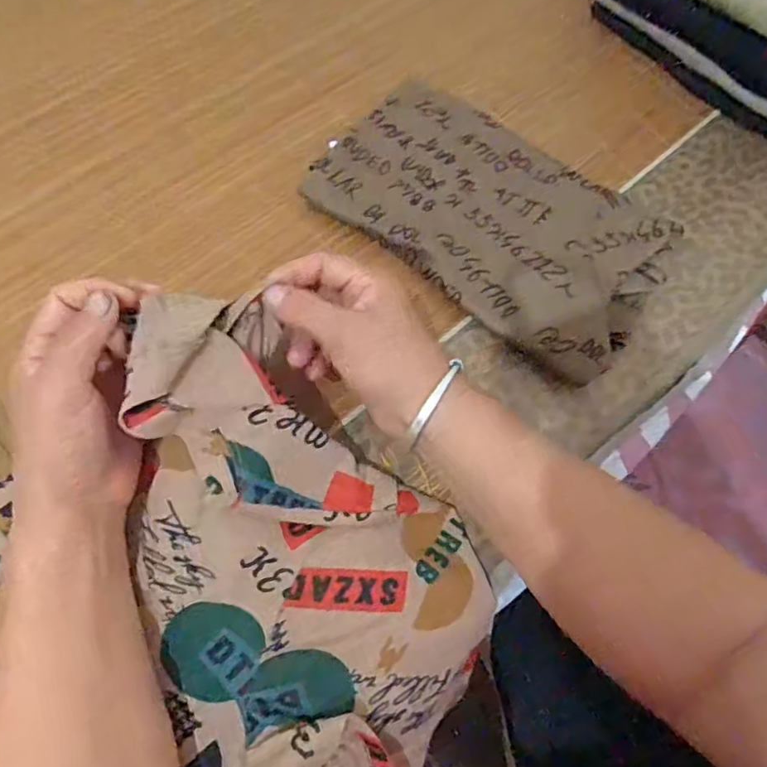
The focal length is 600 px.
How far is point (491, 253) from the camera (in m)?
0.42
